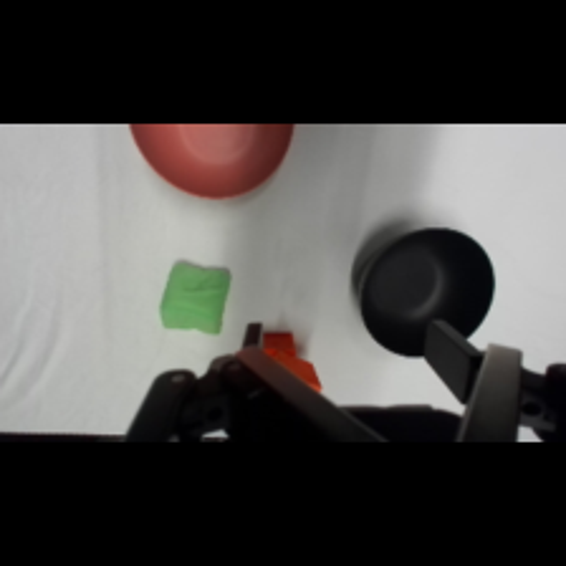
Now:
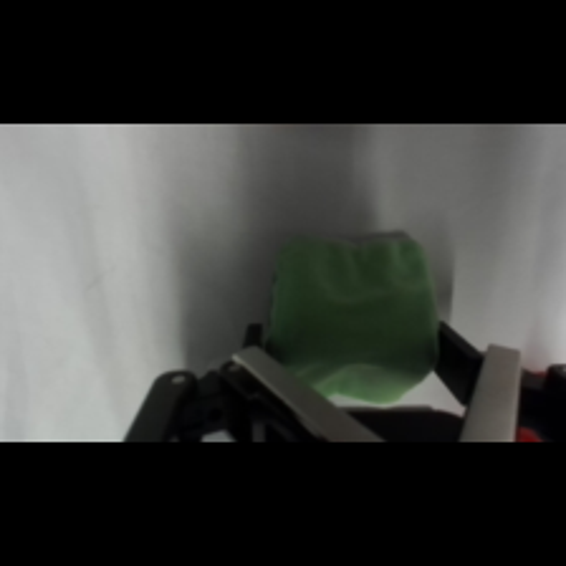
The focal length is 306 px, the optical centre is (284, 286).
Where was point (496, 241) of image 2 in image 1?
[263, 274]
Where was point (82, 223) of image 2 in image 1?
[96, 245]
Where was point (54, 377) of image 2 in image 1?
[76, 303]
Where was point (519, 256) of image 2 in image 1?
[273, 281]
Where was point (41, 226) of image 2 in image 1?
[80, 244]
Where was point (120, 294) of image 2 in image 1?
[107, 274]
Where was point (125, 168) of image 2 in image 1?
[115, 227]
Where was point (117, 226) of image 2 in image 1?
[110, 248]
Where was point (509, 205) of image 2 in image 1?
[268, 261]
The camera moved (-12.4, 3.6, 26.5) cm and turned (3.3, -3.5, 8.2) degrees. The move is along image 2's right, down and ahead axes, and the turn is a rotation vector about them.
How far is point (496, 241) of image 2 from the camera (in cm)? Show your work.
Same point in image 1: (263, 274)
Lens distortion: small
With the camera's turn undone = (263, 274) rotated by (-3.3, 3.5, -8.2) degrees = (281, 293)
Disparity in x = 281 - 496 = -215 px
Pixels from centre = 281 - 284 = -3 px
Depth = (focal length × move right - pixels from centre × move ahead) / disparity = (306 × (-12.4) - (-3) × 26.5) / (-215) = (-3794.4 - (-79.5)) / (-215) = -3714.9 / (-215) = 17.3 cm
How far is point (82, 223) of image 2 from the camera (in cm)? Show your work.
Same point in image 1: (96, 245)
Lens distortion: small
With the camera's turn undone = (96, 245) rotated by (-3.3, 3.5, -8.2) degrees = (119, 289)
Disparity in y = 289 - 223 = 66 px
Pixels from centre = 289 - 286 = 3 px
Depth = (focal length × move down - pixels from centre × move ahead) / disparity = (306 × 3.6 - 3 × 26.5) / 66 = (1101.6 - 79.5) / 66 = 1022.1 / 66 = 15.5 cm
